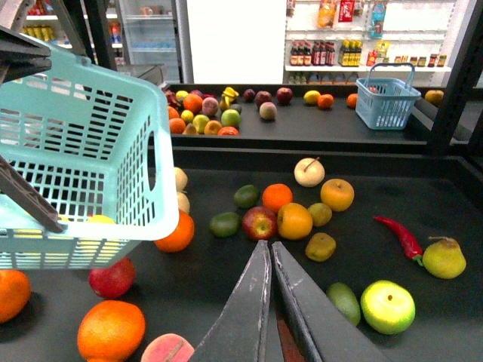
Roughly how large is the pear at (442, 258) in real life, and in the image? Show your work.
Actual size ≈ 8.2 cm
Opposite edges: (430, 274), (456, 241)
Apparent size = √((456 − 430)² + (274 − 241)²) = 42 px
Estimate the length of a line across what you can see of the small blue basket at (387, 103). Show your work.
Actual size ≈ 26.4 cm
Opposite edges: (357, 96), (421, 96)
Apparent size = 421 − 357 = 64 px
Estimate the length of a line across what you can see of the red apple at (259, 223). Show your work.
Actual size ≈ 8.1 cm
Opposite edges: (241, 223), (276, 223)
Apparent size = 276 − 241 = 35 px
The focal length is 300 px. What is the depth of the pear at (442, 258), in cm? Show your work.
Distance from the camera = focal length × actual size ÷ apparent size = 300 × 8.2 ÷ 42 = 58.6 cm
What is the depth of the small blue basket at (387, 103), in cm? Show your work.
Distance from the camera = focal length × actual size ÷ apparent size = 300 × 26.4 ÷ 64 = 123.8 cm
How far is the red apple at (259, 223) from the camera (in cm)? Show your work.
Distance from the camera = focal length × actual size ÷ apparent size = 300 × 8.1 ÷ 35 = 69.4 cm
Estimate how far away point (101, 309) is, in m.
0.49
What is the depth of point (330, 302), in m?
0.07
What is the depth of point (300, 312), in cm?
6.7
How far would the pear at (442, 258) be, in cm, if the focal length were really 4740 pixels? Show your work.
Distance from the camera = focal length × actual size ÷ apparent size = 4740 × 8.2 ÷ 42 = 925.4 cm
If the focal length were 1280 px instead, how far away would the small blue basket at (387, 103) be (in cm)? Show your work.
Distance from the camera = focal length × actual size ÷ apparent size = 1280 × 26.4 ÷ 64 = 528.0 cm
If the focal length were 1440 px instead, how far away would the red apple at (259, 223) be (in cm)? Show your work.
Distance from the camera = focal length × actual size ÷ apparent size = 1440 × 8.1 ÷ 35 = 333.3 cm
